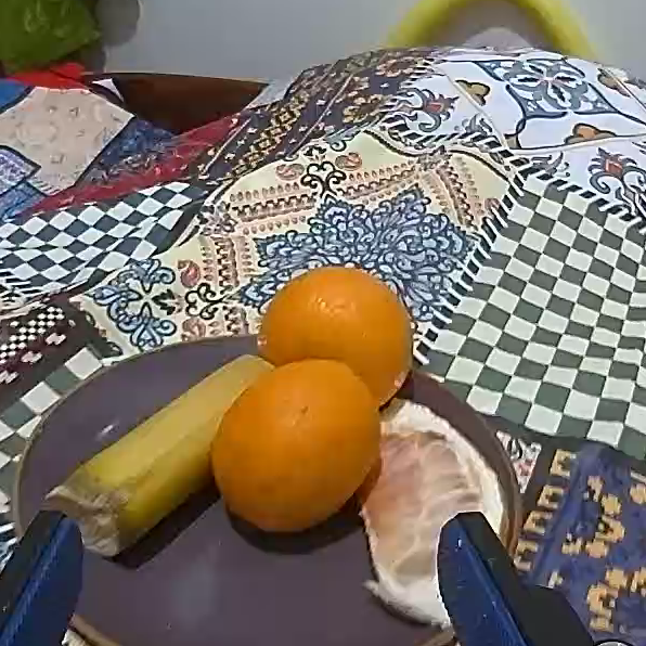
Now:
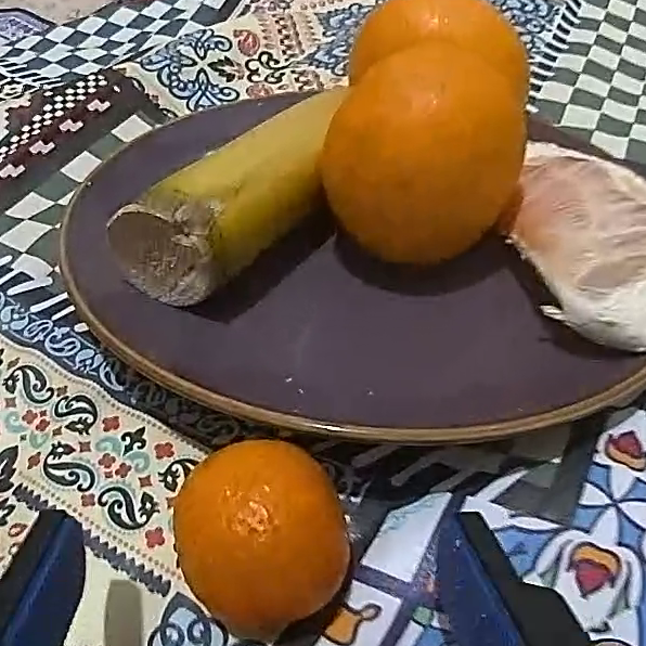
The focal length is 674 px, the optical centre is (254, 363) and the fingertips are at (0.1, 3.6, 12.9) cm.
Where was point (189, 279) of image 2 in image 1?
[106, 541]
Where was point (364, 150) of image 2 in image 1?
[239, 462]
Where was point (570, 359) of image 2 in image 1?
[384, 622]
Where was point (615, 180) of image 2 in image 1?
[459, 461]
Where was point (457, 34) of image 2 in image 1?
[345, 326]
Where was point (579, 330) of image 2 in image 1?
[389, 605]
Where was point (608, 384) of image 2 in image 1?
out of view
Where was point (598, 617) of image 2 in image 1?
out of view
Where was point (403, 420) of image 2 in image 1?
out of view
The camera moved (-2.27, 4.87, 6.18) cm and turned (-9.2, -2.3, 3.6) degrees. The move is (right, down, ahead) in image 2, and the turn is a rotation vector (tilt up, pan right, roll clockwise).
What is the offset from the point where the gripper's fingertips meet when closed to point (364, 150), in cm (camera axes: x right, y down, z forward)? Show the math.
In image 1: (239, 462)
Lens distortion: small
With the camera's turn undone = (239, 462) rotated by (9.2, 2.3, -3.6) degrees = (269, 353)
Shift in y = 353 - 150 = 203 px
Pixels from centre = 353 - 363 = -10 px
Depth = (focal length * move down - pixels from centre * move ahead) / shift = (674 * 4.87 - (-10) * 6.18) / 203 = (3282.38 - (-61.8)) / 203 = 3344.18 / 203 = 16.5 cm
Right of the camera: about 2.8 cm
Down from the camera: about -5.5 cm
Offset = (right, down, depth) - fingertips = (2.8, -5.5, 16.5) - (0.1, 3.6, 12.9) = (2.7, -9.1, 3.6) cm
Between the fingers? no
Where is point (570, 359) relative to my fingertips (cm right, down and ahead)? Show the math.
In image 1: (384, 622)
Lens distortion: too large to triangulate
Estimated depth: about 14.9 cm
Right of the camera: about 7.6 cm
Down from the camera: about -0.1 cm
Offset = (right, down, depth) - fingertips = (7.6, -0.1, 14.9) - (0.1, 3.6, 12.9) = (7.5, -3.7, 2.0) cm
Between the fingers? no
